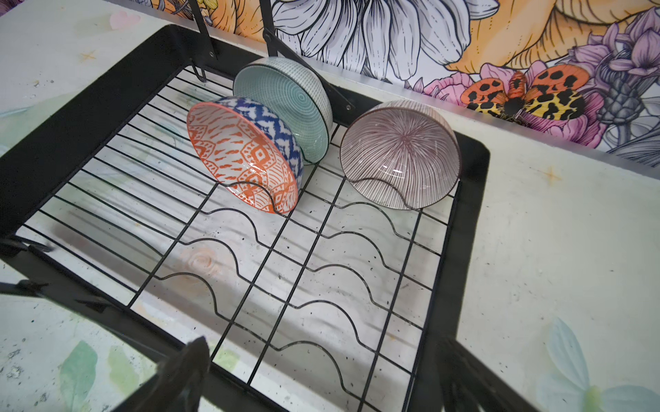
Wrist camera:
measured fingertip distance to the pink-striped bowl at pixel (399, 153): 8.9 inches
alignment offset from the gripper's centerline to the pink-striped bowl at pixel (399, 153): 3.6 inches to the right / 1.2 inches up
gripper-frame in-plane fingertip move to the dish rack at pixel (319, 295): 0.1 inches to the left / 3.3 inches down
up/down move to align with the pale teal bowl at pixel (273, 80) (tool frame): 3.9 inches up
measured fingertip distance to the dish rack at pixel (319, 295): 5.6 inches
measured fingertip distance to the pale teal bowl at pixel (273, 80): 8.4 inches
